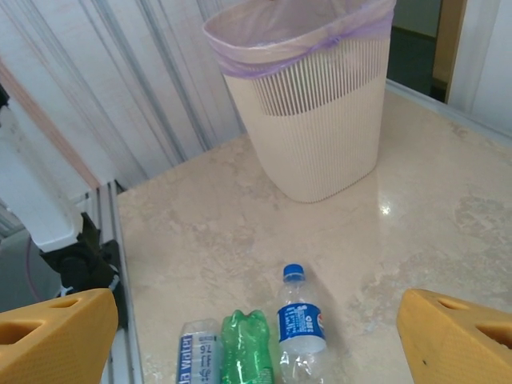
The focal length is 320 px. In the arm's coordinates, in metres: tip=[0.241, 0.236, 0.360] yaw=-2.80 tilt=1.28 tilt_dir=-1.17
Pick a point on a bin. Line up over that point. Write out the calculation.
Bin: pixel (313, 128)
Going straight down, the gripper lands: below the image
Gap right in the image ≈ 0.044 m
Gap up in the image ≈ 0.346 m
Image right, in the arm's axes = (cos(yaw), sin(yaw)) = (cos(-2.80), sin(-2.80)) = (-0.942, -0.335)
Image up, in the arm's axes = (-sin(yaw), cos(yaw)) = (0.335, -0.942)
Move = gap right · image right + gap up · image up = 0.044 · (-0.942, -0.335) + 0.346 · (0.335, -0.942) = (0.074, -0.341) m
New position = tip + move = (0.241, 0.236) + (0.074, -0.341) = (0.315, -0.105) m
Length of the move = √(0.074² + (-0.341)²) = 0.349 m
Lined up before moving (within 0.02 m)? 0.349 ≥ 0.02, so no
